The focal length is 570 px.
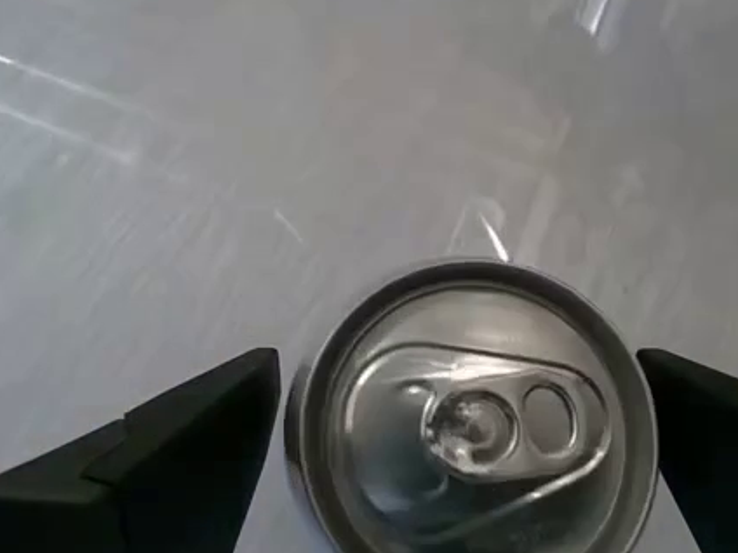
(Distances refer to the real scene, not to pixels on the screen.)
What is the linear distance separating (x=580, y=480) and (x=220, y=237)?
0.173 metres

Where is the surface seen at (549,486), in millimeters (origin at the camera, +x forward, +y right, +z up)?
(90, 30, -34)

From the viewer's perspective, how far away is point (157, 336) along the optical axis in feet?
0.717

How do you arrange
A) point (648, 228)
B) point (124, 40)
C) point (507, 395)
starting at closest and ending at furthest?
point (507, 395)
point (648, 228)
point (124, 40)

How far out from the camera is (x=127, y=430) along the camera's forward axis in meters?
0.073

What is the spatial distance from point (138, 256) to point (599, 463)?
0.629ft

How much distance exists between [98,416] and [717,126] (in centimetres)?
27.0

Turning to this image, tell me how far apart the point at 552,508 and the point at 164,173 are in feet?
0.665

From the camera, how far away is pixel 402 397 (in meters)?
0.095

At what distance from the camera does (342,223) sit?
0.225 meters

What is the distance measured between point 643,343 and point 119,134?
0.227 m

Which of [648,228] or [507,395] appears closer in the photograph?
[507,395]

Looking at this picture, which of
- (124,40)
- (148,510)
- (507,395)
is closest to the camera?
(148,510)

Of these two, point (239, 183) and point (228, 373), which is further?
point (239, 183)

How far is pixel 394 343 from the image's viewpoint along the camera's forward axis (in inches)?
3.92

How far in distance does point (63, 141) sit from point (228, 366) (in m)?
0.195

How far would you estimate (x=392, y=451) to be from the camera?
0.306 ft

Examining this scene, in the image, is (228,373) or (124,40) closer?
(228,373)

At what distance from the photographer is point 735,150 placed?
0.723 feet

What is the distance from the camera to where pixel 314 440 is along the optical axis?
0.095 meters

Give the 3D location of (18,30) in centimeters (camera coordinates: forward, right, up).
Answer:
(26.4, -15.7, 11.1)

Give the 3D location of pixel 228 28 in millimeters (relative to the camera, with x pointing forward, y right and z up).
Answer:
(256, -62, 110)

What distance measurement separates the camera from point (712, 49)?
0.769 ft
